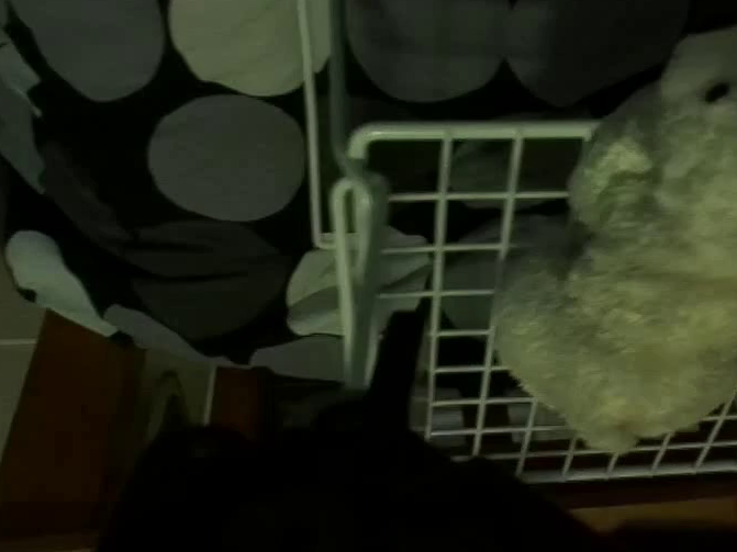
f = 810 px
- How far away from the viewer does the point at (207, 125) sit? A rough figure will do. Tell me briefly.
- The camera is 0.49 metres from the point at (207, 125).
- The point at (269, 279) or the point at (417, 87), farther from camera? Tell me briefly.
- My answer is the point at (269, 279).
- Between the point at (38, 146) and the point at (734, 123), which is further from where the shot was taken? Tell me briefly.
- The point at (38, 146), it's more distant.
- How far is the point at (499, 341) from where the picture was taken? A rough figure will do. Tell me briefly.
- The camera is 0.33 metres from the point at (499, 341).
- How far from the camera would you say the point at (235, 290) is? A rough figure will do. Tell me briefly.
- The depth is 0.58 metres.
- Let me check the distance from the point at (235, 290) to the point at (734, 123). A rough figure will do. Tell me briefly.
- ~0.41 metres
